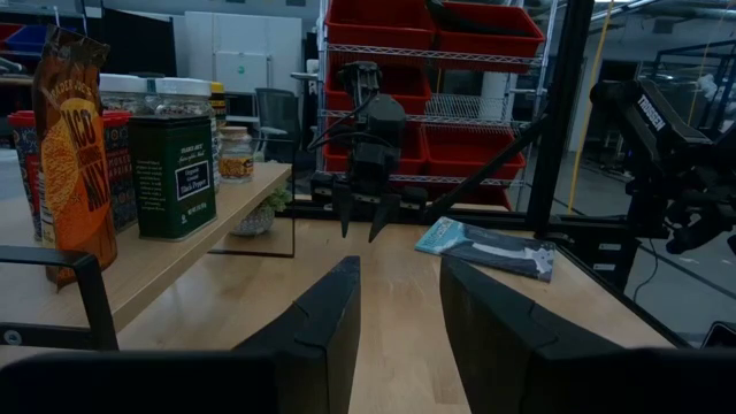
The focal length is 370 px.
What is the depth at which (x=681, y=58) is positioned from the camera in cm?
430.8

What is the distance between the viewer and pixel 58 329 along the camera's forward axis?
0.508 ft

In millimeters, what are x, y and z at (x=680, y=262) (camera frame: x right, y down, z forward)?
(2281, 383, 2717)

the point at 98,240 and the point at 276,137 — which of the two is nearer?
the point at 98,240

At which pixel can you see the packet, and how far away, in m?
(70, 150), 0.182 m

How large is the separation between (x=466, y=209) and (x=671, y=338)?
45.8 centimetres

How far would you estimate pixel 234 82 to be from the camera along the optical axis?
459.9 cm

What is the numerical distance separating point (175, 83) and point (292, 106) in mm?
3958

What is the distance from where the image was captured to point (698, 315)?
202.8cm

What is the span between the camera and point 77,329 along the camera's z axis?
0.508 feet

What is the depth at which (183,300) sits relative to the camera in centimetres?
43.6

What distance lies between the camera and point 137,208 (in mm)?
259

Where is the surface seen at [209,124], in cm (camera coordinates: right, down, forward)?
(-11.7, -6.3, 27.0)

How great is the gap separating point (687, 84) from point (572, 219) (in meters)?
4.964

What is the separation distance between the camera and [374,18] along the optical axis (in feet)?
5.805

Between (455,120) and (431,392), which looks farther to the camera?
(455,120)

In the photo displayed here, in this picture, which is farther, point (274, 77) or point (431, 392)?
point (274, 77)

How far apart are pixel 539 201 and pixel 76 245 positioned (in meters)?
0.775
